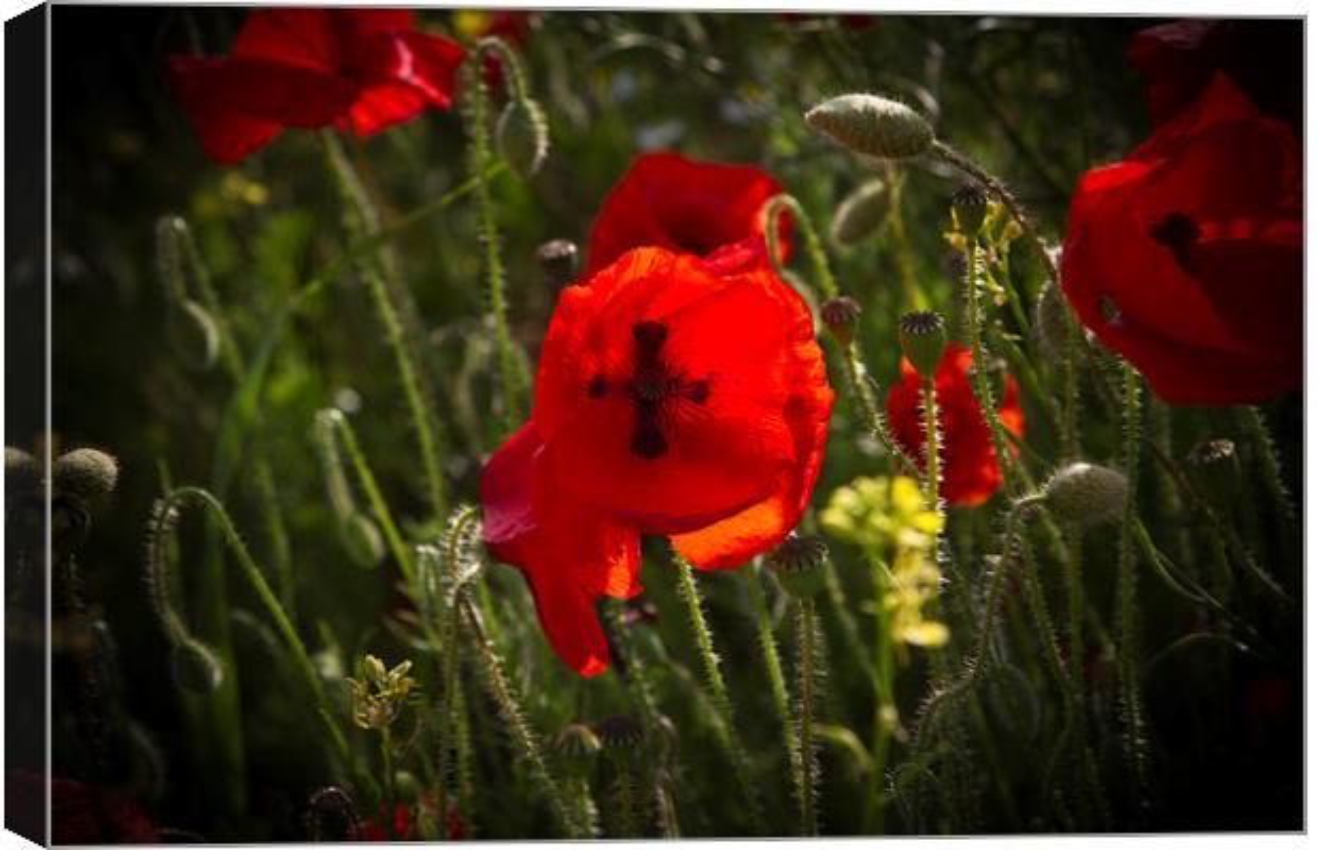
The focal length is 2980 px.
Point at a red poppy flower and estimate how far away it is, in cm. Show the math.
Position in the image: (660, 432)
Opposite edges: (536, 606), (774, 275)
Apparent size = √((774 - 536)² + (606 - 275)²) = 408 px
Physical size ≈ 7.0 cm
Distance from the camera = focal length · physical size / apparent size = 2980 · 7.0 / 408 = 51.1 cm
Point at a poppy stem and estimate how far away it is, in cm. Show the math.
Position in the image: (1129, 598)
Opposite edges: (1125, 364), (1142, 810)
Apparent size = √((1142 - 1125)² + (810 - 364)²) = 446 px
Physical size ≈ 8.4 cm
Distance from the camera = focal length · physical size / apparent size = 2980 · 8.4 / 446 = 56.1 cm
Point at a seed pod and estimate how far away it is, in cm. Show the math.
Position in the image: (872, 126)
Opposite edges: (806, 113), (932, 139)
Apparent size = √((932 - 806)² + (139 - 113)²) = 129 px
Physical size ≈ 2.2 cm
Distance from the camera = focal length · physical size / apparent size = 2980 · 2.2 / 129 = 50.8 cm
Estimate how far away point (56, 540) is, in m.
0.560
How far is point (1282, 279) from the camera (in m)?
0.553
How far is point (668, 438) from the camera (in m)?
0.519
